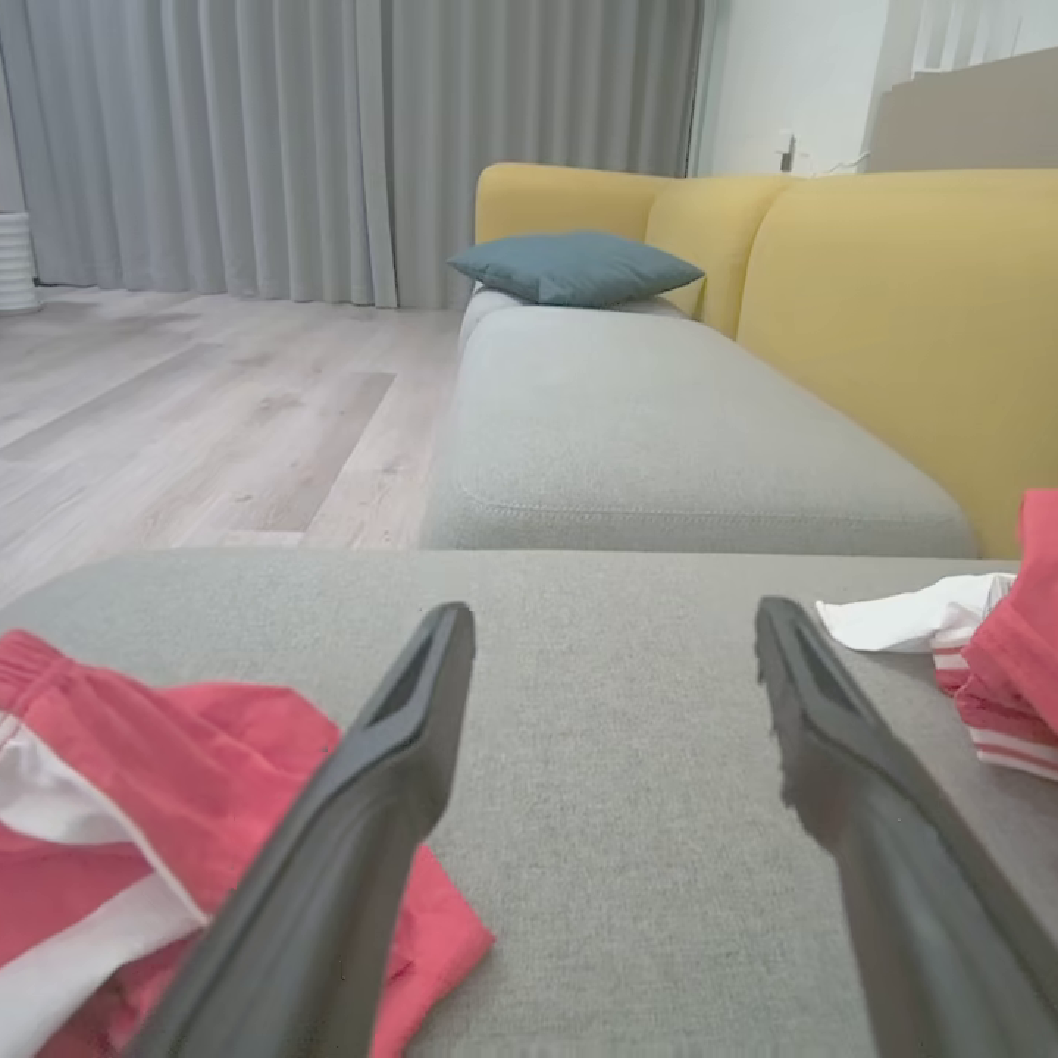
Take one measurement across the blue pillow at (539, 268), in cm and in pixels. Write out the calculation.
Actual size: about 61.4 cm
Endpoints: (454, 268), (697, 268)
Size in pixels = 697 - 454 = 243 px
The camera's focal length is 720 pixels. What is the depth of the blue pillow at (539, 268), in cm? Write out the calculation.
Distance from the camera = focal length * actual size / size in pixels = 720 * 61.4 / 243 = 181.9 cm
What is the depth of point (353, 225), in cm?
334.7
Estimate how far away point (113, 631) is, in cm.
36.9
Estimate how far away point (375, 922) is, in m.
0.07
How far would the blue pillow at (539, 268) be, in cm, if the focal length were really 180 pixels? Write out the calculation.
Distance from the camera = focal length * actual size / size in pixels = 180 * 61.4 / 243 = 45.5 cm
